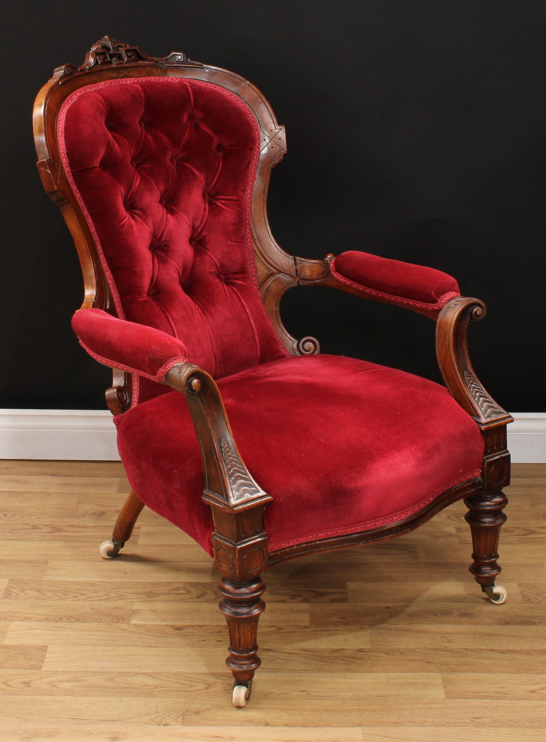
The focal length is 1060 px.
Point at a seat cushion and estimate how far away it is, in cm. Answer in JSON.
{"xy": [309, 447], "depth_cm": 184.8}
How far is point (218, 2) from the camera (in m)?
2.500
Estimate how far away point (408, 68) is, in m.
2.529
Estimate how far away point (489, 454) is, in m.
2.033
